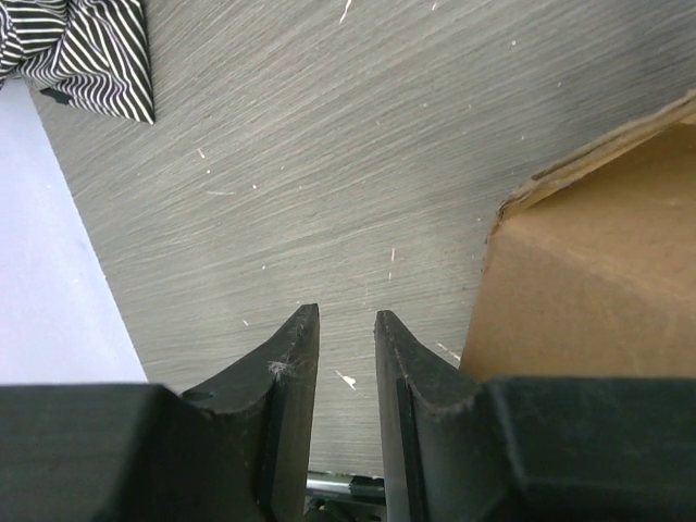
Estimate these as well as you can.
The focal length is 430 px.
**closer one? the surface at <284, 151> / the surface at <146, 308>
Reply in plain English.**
That would be the surface at <284, 151>.

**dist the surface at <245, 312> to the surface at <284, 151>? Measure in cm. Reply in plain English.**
Estimated: 16.6 cm.

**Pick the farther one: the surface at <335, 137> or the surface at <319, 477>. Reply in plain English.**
My answer is the surface at <319, 477>.

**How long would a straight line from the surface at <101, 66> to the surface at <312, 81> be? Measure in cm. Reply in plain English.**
I'd say 22.6 cm.

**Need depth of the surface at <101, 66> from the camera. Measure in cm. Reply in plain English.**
Looks like 39.5 cm.

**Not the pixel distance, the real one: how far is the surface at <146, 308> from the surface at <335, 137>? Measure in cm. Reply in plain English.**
About 33.4 cm.

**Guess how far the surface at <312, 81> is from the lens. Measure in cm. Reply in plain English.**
About 31.2 cm.

